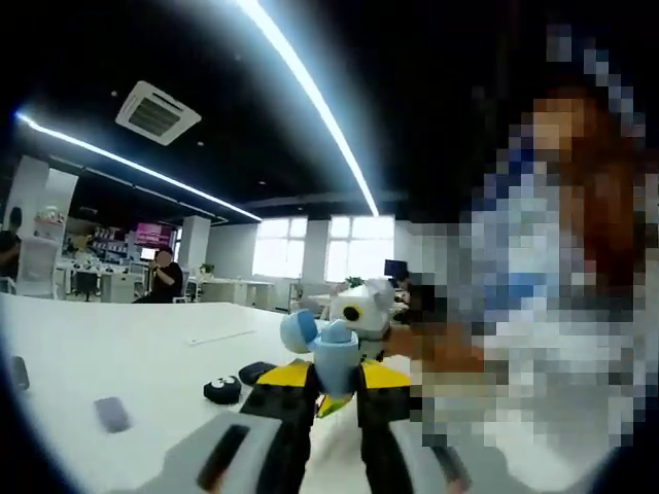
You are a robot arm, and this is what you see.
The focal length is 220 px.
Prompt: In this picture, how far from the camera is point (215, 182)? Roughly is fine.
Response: 12 ft from the camera.

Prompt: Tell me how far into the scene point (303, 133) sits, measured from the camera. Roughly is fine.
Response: 8 ft from the camera.

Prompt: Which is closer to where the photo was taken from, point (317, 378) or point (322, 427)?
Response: That's point (317, 378).

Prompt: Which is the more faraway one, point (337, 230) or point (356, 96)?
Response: point (337, 230)

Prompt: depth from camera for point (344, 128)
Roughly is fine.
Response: The camera is 8 ft from point (344, 128).

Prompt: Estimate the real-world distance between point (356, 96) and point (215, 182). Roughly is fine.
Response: Straight line: 10 ft.

